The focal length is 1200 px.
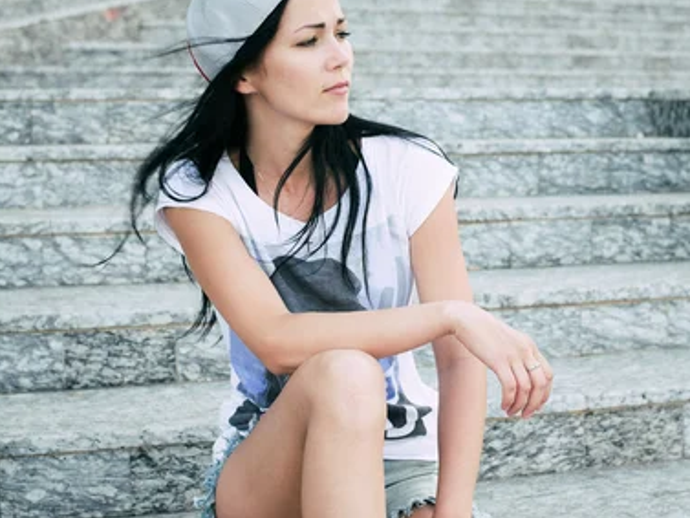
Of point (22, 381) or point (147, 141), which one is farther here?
point (147, 141)

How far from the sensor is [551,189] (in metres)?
4.37

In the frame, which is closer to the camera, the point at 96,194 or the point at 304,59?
the point at 304,59

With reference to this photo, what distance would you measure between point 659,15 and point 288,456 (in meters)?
6.04

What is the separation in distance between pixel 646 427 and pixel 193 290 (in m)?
1.34

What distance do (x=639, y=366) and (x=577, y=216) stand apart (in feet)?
2.48

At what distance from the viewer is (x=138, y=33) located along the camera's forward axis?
6797mm

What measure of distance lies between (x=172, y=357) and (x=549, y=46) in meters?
4.12

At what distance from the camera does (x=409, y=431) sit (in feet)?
7.41

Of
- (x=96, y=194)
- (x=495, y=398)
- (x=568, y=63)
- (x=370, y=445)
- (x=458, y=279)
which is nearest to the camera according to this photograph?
(x=370, y=445)

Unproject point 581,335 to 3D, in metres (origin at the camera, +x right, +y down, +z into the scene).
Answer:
(0.69, 0.22, 3.47)

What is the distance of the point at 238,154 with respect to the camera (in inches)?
90.5

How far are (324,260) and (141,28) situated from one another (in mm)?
4826

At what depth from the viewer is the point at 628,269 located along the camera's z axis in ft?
12.4

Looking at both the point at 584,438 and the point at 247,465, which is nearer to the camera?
the point at 247,465

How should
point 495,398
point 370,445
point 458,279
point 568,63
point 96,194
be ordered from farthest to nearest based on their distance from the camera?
point 568,63, point 96,194, point 495,398, point 458,279, point 370,445

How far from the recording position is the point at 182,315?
3.18 meters

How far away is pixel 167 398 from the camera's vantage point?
3.05 meters

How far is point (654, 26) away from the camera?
7221 mm

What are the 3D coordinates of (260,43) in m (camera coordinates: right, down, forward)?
(-0.15, -0.37, 2.09)

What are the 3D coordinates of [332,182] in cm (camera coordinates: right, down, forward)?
(-2, -15, 227)

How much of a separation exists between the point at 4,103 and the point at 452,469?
9.56ft

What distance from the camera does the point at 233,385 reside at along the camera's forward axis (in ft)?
7.76
